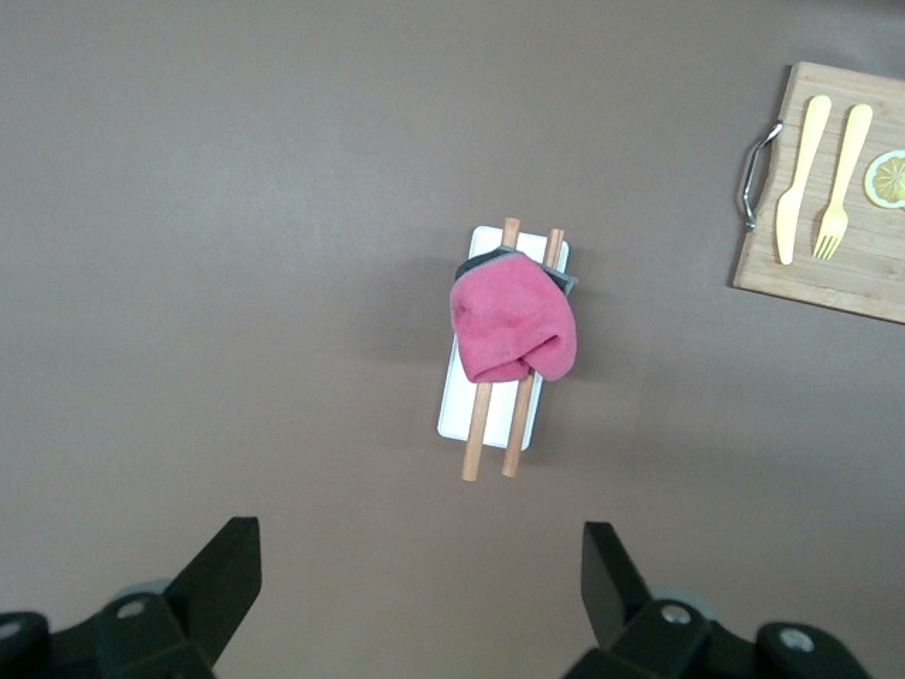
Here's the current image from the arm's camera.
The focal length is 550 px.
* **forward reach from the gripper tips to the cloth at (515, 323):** 30 cm
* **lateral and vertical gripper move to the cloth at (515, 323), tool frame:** 6 cm to the right, 6 cm up
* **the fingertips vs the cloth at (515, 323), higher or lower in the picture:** lower
